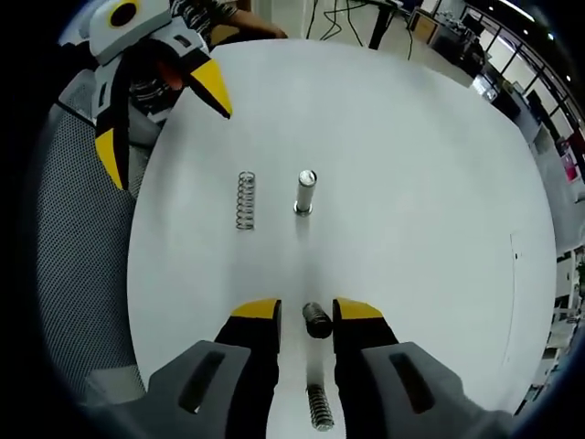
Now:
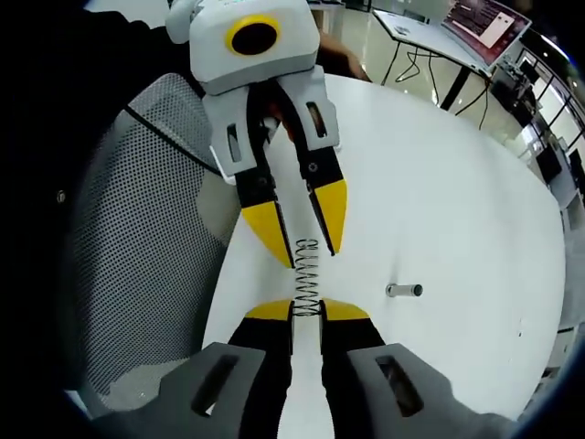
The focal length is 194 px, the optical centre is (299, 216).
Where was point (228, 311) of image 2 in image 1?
[139, 271]
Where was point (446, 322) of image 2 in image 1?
[401, 242]
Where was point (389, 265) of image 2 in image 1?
[292, 181]
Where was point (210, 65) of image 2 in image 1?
moved
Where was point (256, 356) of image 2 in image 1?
on the gripper
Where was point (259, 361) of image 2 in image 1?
on the gripper
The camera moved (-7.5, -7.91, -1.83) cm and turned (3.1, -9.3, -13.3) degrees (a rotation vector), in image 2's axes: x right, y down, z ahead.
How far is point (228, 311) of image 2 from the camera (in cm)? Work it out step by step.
In image 1: (139, 271)
Lens distortion: too large to triangulate
Estimated depth ≈ 19.1 cm
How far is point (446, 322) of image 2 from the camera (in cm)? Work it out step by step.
In image 1: (401, 242)
Lens distortion: too large to triangulate
Estimated depth ≈ 17.0 cm
